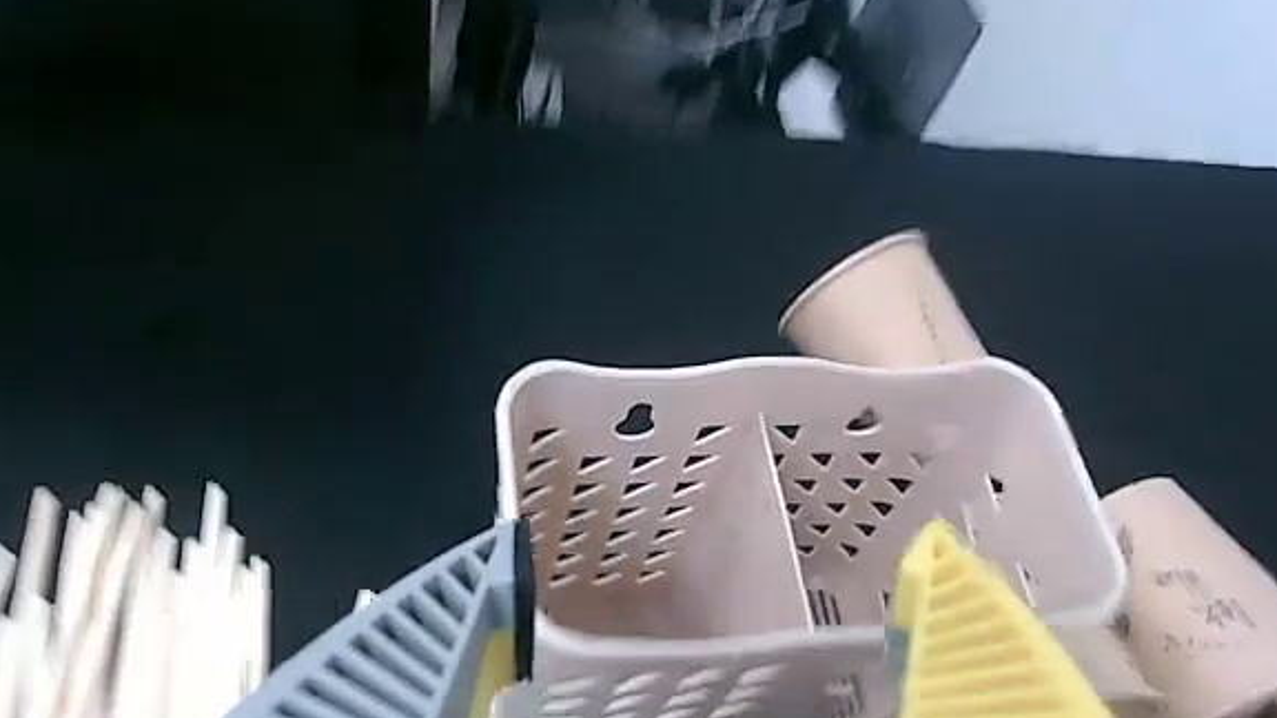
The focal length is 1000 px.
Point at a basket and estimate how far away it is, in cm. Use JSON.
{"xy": [721, 510], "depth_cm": 34.1}
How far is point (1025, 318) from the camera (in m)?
0.504
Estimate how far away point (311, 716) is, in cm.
9.1
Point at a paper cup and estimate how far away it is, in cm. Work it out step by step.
Position in the image: (1218, 637)
Endpoints: (1132, 626), (1269, 576)
Size in the image = sqrt((1269 - 1132)**2 + (626 - 576)**2) = 146 px
True size ~ 5.2 cm
Depth = focal length * true size / size in the image = 1000 * 5.2 / 146 = 35.6 cm
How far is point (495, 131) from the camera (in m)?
0.537
